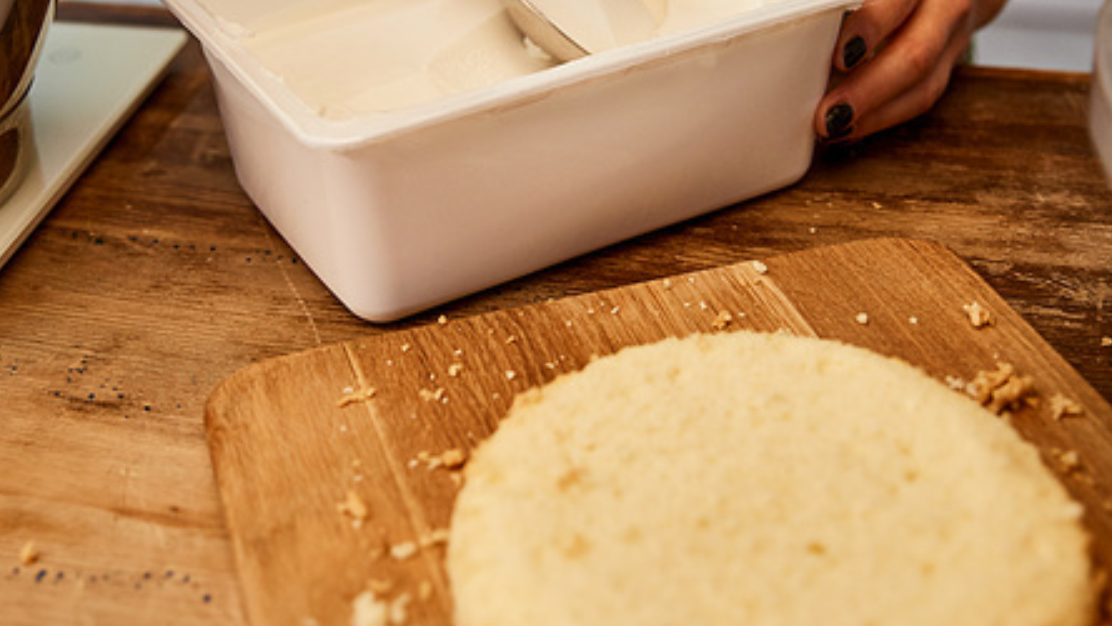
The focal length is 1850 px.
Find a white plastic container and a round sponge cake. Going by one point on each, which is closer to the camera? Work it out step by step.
White plastic container: pixel (517, 128), depth ~ 61.8 cm
Round sponge cake: pixel (770, 574), depth ~ 51.0 cm
Depths: 51.0 < 61.8
Answer: round sponge cake
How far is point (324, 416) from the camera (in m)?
0.59
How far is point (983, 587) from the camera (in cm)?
50.4
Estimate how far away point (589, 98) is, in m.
0.63
